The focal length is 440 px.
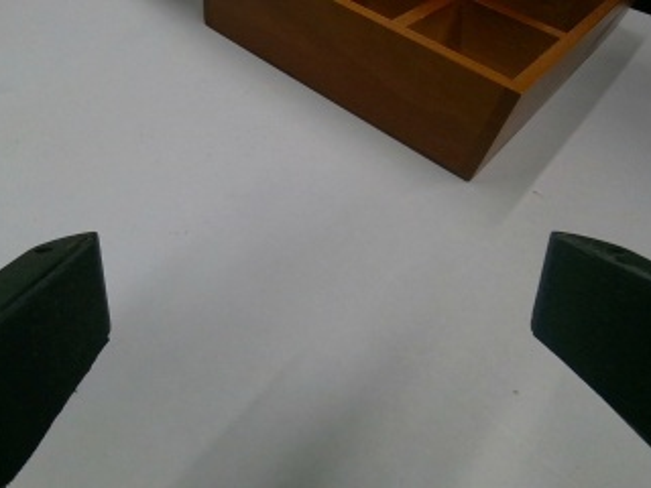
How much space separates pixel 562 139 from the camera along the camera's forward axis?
0.853 feet

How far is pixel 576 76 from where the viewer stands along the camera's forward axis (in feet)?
1.008

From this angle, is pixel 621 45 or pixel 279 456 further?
pixel 621 45

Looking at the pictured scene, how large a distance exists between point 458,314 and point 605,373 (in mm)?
99

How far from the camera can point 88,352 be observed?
0.244ft

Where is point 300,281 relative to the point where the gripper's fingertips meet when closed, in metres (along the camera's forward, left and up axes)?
(0.059, 0.011, -0.007)

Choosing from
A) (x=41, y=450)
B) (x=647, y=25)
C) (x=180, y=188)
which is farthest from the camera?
(x=647, y=25)

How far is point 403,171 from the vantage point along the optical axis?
0.725ft

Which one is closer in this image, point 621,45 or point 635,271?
point 635,271

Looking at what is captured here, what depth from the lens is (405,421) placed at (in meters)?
0.147

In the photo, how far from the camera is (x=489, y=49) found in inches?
9.57

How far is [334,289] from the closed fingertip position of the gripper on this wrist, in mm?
60

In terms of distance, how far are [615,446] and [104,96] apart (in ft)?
0.867

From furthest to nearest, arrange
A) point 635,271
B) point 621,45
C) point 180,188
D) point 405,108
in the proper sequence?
point 621,45 > point 405,108 > point 180,188 > point 635,271

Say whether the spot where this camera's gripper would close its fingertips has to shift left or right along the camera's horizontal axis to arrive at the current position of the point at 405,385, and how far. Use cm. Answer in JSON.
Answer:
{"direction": "right", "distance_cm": 2.7}

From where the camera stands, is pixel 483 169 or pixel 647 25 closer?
pixel 483 169

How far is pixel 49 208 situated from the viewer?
6.81 inches

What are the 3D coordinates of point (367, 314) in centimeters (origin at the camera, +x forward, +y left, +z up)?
(16.9, -1.5, -2.6)

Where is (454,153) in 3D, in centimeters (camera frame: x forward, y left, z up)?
(21.9, -6.2, 4.4)

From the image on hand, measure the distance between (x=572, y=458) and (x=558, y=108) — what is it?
0.209 metres

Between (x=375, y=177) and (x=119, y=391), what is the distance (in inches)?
5.64

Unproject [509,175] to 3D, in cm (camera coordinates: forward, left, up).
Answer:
(23.3, -9.3, 3.5)

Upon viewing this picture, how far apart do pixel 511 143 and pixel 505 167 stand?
23 mm

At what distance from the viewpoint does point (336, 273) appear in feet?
0.584

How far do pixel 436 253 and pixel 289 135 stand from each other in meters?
0.094

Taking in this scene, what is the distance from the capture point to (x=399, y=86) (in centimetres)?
21.5

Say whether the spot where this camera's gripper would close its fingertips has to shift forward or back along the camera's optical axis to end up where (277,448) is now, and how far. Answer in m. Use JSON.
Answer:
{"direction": "forward", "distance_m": 0.021}
